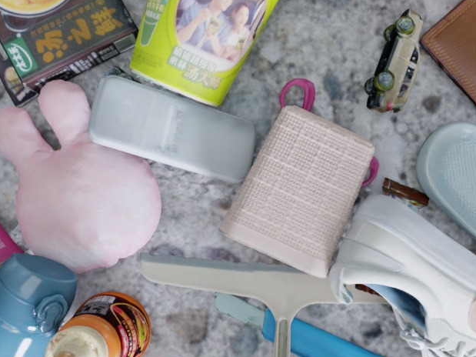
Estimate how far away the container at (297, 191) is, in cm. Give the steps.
Opposite edges: (331, 121), (269, 256)
Real span parallel to the image plane ≈ 11.9 cm
Apparent span = √((331 − 269)² + (256 − 121)²) = 149 px
Focal length ≈ 710 px
Depth = focal length × real span / apparent span = 710 × 11.9 / 149 = 56.7 cm
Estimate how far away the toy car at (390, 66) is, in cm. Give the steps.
Opposite edges: (416, 12), (378, 112)
Real span parallel to the image plane ≈ 9.2 cm
Apparent span = √((416 − 378)² + (112 − 12)²) = 107 px
Depth = focal length × real span / apparent span = 710 × 9.2 / 107 = 61.0 cm
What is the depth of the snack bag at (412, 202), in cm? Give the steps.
Opposite edges: (407, 185), (371, 293)
Real span parallel to the image plane ≈ 9.7 cm
Apparent span = √((407 − 371)² + (293 − 185)²) = 114 px
Depth = focal length × real span / apparent span = 710 × 9.7 / 114 = 60.4 cm
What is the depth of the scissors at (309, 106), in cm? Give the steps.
Opposite edges: (284, 84), (377, 175)
Real span parallel to the image plane ≈ 11.3 cm
Apparent span = √((377 − 284)² + (175 − 84)²) = 130 px
Depth = focal length × real span / apparent span = 710 × 11.3 / 130 = 61.7 cm
